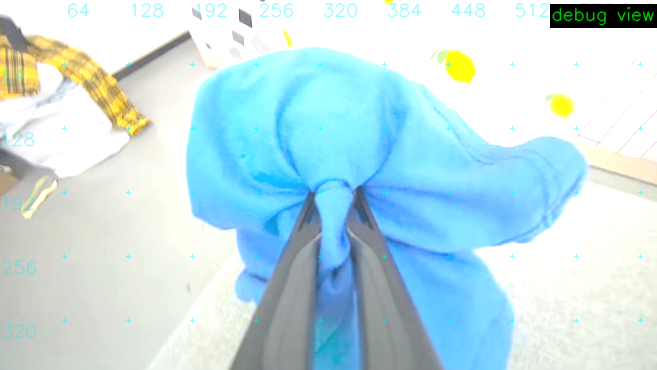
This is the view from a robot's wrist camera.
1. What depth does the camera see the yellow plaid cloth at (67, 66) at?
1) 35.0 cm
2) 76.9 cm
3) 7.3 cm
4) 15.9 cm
2
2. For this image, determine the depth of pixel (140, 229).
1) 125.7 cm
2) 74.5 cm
2
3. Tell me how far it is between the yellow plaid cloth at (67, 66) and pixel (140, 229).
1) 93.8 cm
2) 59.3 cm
2
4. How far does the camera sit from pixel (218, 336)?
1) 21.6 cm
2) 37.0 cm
1
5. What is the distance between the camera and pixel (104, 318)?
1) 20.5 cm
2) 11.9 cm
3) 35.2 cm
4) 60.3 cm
4
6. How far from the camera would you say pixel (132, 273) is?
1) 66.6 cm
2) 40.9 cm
1
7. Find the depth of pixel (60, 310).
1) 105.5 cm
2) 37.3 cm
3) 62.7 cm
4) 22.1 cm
3
